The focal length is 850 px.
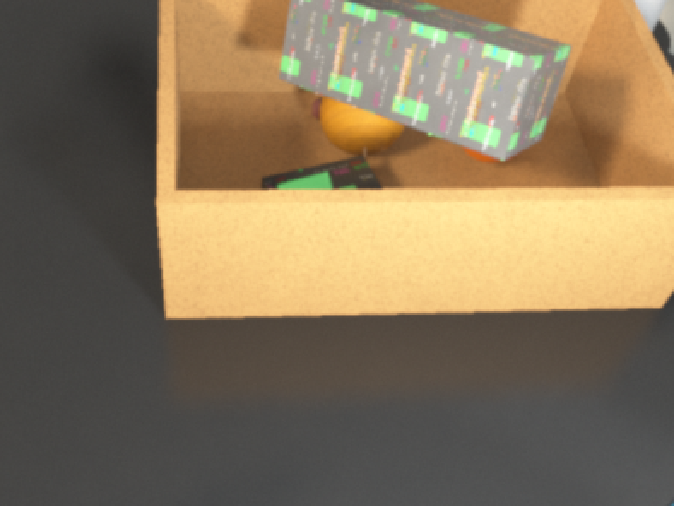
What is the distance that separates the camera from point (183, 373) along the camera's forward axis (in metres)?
0.58

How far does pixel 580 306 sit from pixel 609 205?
113 millimetres

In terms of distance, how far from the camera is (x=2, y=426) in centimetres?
54.2

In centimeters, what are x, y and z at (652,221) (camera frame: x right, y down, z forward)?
(21.2, -2.0, 59.1)

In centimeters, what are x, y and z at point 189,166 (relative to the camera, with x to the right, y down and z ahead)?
(-12.3, -7.1, 71.2)

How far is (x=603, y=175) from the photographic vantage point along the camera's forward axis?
0.75 m

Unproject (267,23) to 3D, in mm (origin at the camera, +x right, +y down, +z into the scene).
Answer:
(-59, -191, 729)

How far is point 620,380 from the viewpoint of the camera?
624mm

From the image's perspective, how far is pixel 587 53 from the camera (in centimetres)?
78.0

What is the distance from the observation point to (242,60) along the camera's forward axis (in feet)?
2.48

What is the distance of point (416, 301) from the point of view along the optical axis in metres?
0.63

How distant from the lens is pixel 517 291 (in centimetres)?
63.6

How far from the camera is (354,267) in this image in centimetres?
59.3

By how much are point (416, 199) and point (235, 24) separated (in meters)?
0.27
